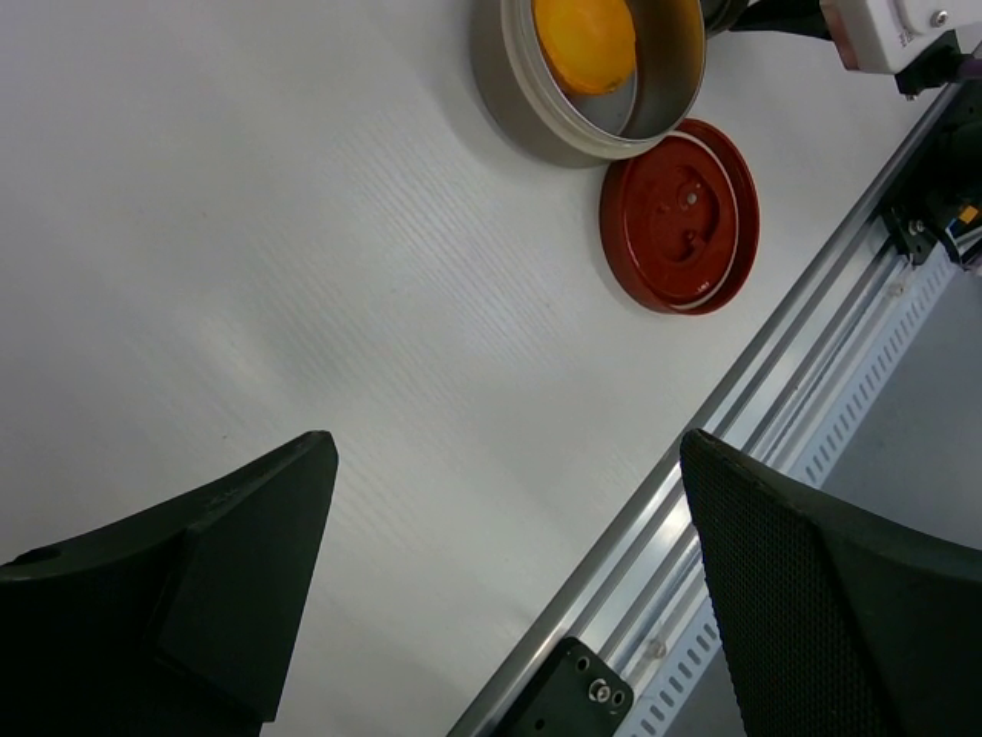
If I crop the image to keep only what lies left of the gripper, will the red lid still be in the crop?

no

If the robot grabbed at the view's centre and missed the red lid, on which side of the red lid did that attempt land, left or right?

left

